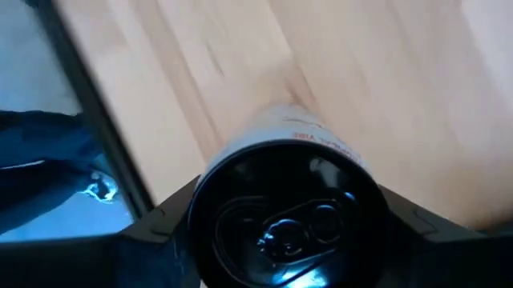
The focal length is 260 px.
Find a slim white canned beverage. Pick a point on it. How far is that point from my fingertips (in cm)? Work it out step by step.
Where the fingertips would meet: at (280, 187), depth ≈ 10.9 cm
Slim white canned beverage: at (289, 210), depth ≈ 6.9 cm
Forward = object depth − fingertip depth = 6.9 − 10.9 = -4.0 cm
Right of the fingertips ≈ -0.2 cm
Down from the fingertips ≈ -0.1 cm
Distance = √(forward² + right² + down²) = √((-4.0)² + (-0.2)² + (-0.1)²) = 4.0 cm
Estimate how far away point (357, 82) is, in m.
0.231
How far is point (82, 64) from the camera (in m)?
0.264
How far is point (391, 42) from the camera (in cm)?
22.5
